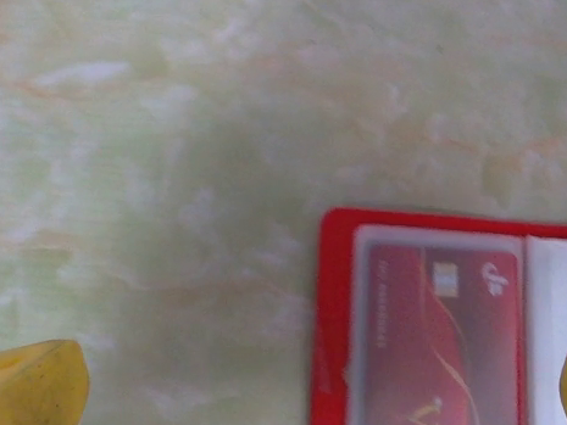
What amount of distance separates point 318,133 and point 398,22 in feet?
0.189

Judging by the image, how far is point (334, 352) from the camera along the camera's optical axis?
15.5 centimetres

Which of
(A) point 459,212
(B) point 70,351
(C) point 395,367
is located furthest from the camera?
(A) point 459,212

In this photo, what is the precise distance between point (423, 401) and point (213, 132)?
113mm

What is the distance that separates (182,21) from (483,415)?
0.171m

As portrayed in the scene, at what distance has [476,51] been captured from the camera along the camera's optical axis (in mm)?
185

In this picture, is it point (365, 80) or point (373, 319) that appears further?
point (365, 80)

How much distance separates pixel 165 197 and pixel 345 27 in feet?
0.307

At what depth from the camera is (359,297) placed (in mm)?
156

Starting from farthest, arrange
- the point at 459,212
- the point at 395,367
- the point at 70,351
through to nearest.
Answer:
the point at 459,212 > the point at 395,367 > the point at 70,351

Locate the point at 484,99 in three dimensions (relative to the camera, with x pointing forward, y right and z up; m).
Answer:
(0.182, 0.079, 0.045)

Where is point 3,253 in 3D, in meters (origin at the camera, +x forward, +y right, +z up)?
(0.156, -0.088, -0.013)

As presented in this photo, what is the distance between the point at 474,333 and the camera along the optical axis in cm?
15.7

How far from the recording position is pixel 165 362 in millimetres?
156

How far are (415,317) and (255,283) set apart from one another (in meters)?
0.054

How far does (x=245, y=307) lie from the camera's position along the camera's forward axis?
161 mm

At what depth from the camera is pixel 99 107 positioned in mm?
166

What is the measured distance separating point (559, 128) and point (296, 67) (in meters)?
0.108

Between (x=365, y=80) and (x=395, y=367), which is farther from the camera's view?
(x=365, y=80)

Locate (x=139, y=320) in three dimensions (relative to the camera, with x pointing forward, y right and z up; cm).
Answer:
(15.7, -4.5, -3.4)

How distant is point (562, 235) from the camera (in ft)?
0.567

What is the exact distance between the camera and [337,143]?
0.173m
